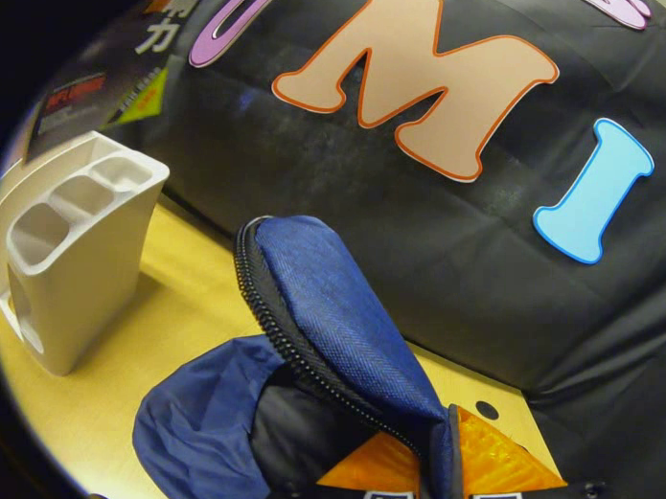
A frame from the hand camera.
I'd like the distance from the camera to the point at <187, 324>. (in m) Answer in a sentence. The point at <187, 324> has a depth from the camera of 0.367 metres.
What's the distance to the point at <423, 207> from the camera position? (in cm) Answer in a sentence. Along the camera's viewing axis, the point at <423, 207> is 45.5 centimetres out.
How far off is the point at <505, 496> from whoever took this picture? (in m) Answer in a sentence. From the viewpoint of this photo, the point at <505, 496> is 0.047 metres away.
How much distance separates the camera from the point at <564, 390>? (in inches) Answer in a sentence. The distance from the camera to the point at <564, 390> is 18.6 inches.
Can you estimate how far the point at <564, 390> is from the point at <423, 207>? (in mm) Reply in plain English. Straight-line distance, the point at <423, 207> to the point at <564, 390>: 572 millimetres.
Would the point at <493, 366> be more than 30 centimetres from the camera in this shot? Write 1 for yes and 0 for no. 1
